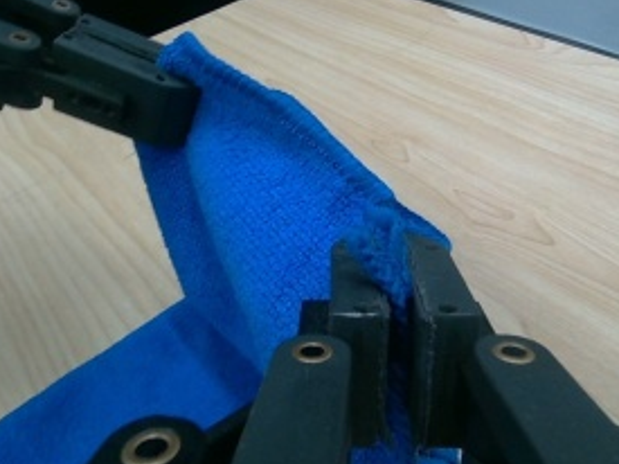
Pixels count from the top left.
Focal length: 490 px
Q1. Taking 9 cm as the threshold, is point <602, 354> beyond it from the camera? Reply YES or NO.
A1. YES.

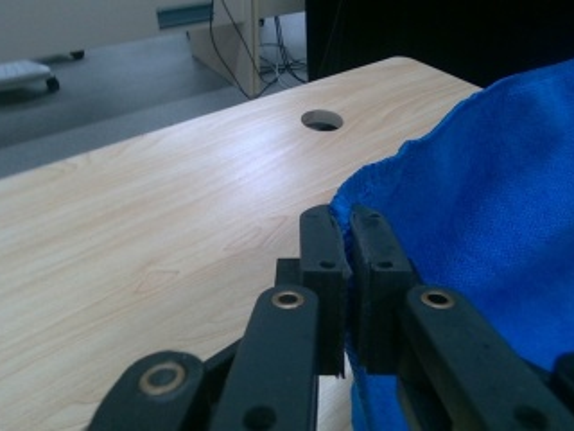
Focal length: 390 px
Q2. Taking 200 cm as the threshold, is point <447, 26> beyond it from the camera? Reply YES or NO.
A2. NO.

